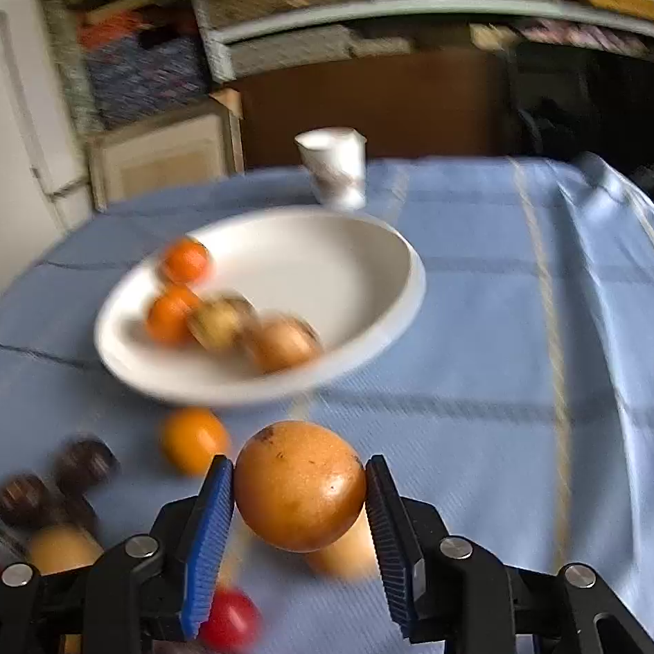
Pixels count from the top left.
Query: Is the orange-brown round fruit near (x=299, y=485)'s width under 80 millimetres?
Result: yes
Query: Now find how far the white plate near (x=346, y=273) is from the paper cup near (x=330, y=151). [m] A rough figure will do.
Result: The distance is about 0.18 metres.
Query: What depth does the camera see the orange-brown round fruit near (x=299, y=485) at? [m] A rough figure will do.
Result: That's 0.11 metres.
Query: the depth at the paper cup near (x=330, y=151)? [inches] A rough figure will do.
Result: Roughly 17 inches.
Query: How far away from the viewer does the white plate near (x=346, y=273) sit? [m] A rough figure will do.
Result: 0.36 metres or so.
